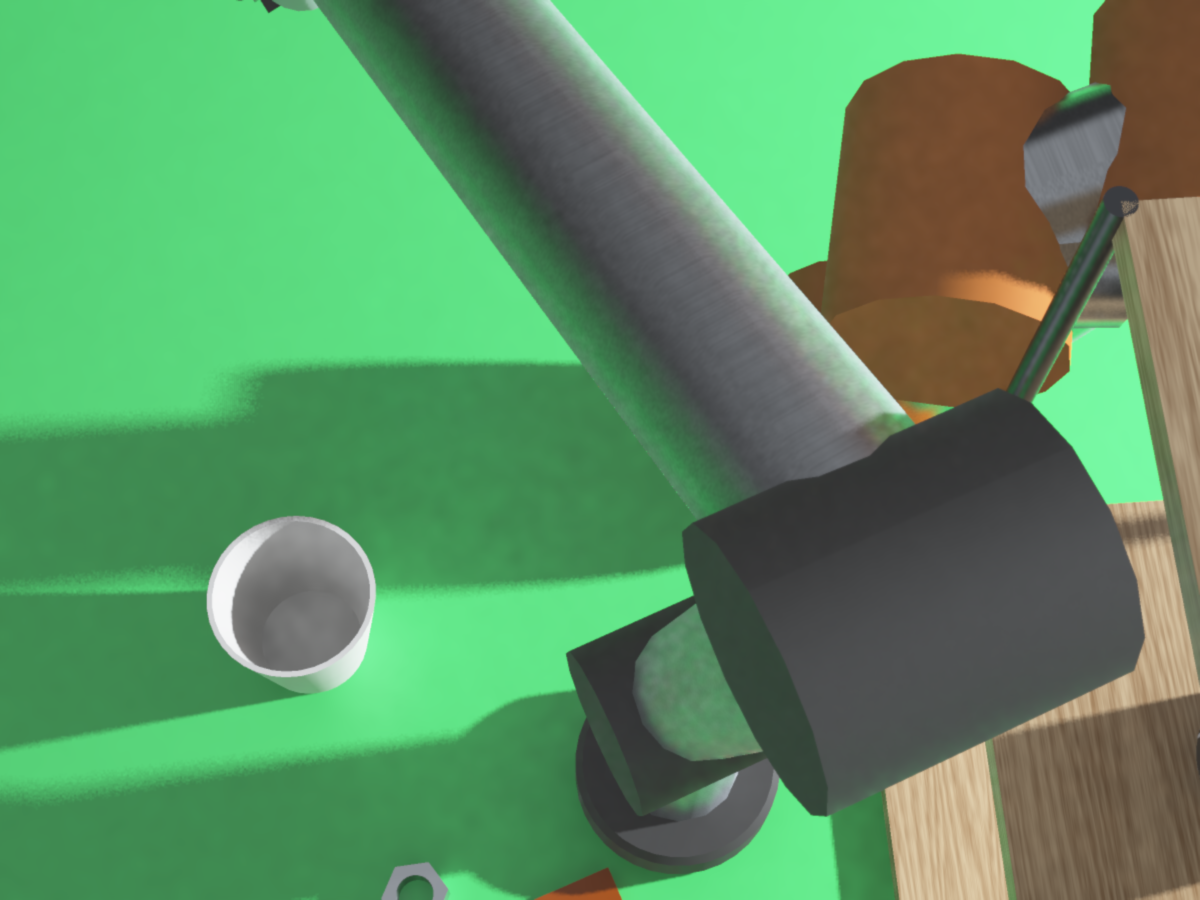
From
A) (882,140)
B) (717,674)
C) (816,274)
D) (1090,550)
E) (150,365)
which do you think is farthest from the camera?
(150,365)

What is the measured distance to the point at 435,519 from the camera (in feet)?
3.763

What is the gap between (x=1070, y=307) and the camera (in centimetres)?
63.9

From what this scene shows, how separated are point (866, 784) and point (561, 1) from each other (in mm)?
886

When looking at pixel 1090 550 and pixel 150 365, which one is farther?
pixel 150 365

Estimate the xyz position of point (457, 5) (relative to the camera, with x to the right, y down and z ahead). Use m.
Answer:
(-0.047, -0.148, 0.637)

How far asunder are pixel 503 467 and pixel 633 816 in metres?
0.234

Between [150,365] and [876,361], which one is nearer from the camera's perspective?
[876,361]

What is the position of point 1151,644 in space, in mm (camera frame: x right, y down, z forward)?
(236, 83, 818)

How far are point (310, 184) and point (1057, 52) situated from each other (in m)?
0.502

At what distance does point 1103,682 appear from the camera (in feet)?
1.686

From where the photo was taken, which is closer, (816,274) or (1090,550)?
(1090,550)

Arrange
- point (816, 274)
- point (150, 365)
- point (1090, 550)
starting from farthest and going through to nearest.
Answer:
point (150, 365) → point (816, 274) → point (1090, 550)

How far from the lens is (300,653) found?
1111 millimetres

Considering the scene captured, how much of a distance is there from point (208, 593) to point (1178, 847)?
0.523 m

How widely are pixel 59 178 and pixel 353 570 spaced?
358mm

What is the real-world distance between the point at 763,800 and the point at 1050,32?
566 millimetres

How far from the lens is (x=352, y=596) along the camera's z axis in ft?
3.629

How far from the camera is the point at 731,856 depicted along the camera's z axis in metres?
1.062

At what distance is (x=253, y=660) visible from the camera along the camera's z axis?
1068mm

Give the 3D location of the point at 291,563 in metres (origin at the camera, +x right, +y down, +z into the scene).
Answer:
(-0.177, 0.065, 1.094)

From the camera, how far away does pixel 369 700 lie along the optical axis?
1105 millimetres

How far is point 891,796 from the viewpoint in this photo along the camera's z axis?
3.515ft
